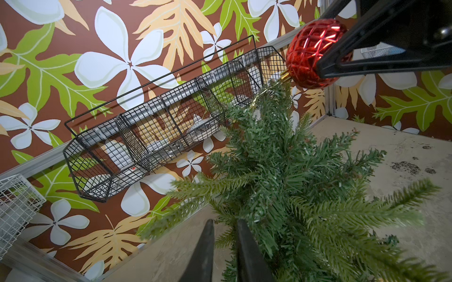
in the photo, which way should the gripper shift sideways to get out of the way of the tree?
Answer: Left
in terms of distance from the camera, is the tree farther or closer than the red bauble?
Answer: Farther
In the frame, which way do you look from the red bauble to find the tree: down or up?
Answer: Down
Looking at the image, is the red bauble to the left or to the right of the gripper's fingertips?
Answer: Right
